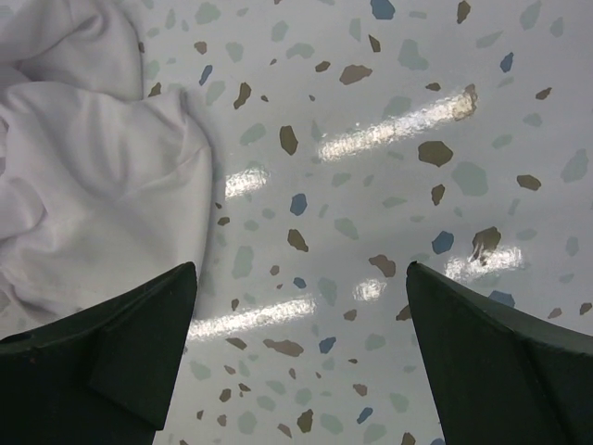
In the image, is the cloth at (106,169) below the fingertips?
No.
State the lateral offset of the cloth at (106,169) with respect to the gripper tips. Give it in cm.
From here, 14 cm to the left.
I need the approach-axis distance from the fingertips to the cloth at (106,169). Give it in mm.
Close to 118 mm.
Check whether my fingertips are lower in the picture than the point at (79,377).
No.
